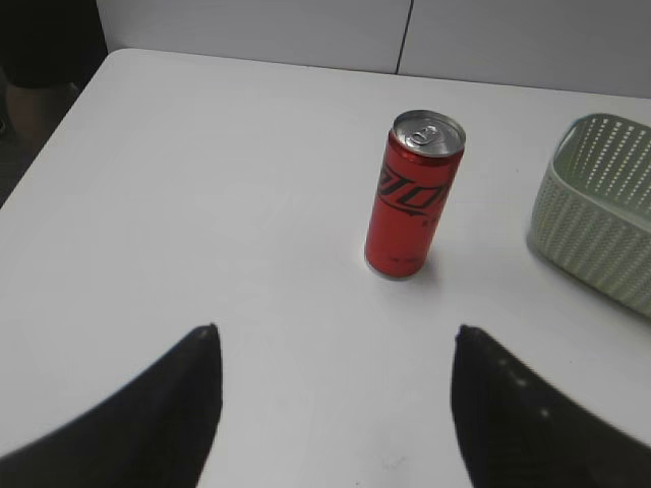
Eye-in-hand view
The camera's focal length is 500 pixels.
- The spot at (52, 289) is how far from the camera? Tell me briefly.
- Estimated at 42.4 cm.
- Please verify whether the lens is less than 86 cm from the spot at (615, 250).
- Yep.
- So which is further, the spot at (354, 216) or the spot at (106, 348)? Answer in a sentence.
- The spot at (354, 216) is the farther one.
- Judging from the image, how far is the spot at (52, 289) from the spot at (420, 89)? Answer in a sentence.
- They're about 50.4 cm apart.
- Estimate the distance that separates the spot at (106, 348) and the spot at (506, 86). Tell me briefly.
- Best guess: 60.1 cm.
